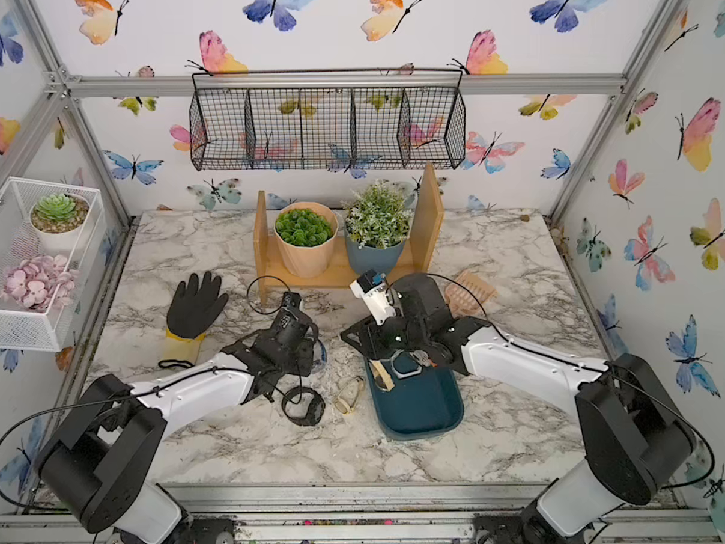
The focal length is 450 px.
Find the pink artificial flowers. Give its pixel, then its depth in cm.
(42, 281), 63.9 cm
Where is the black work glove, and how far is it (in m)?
(194, 302), 1.036 m
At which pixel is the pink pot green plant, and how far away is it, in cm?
(306, 233), 93.0 cm
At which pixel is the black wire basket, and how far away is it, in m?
(419, 119), 0.996 m
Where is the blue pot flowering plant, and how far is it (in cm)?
(377, 219), 90.2 cm
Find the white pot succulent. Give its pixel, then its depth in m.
(57, 221), 0.728 m
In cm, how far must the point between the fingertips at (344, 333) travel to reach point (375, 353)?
11.2
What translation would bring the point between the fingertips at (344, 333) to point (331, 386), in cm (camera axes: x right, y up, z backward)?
-2.4, -11.8, -6.2
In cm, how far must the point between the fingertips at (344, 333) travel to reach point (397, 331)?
13.9
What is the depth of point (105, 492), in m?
0.429
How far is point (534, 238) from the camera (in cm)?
118.7
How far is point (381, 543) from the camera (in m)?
0.766
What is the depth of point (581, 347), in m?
0.988
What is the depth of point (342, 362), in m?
0.969
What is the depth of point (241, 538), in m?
0.763
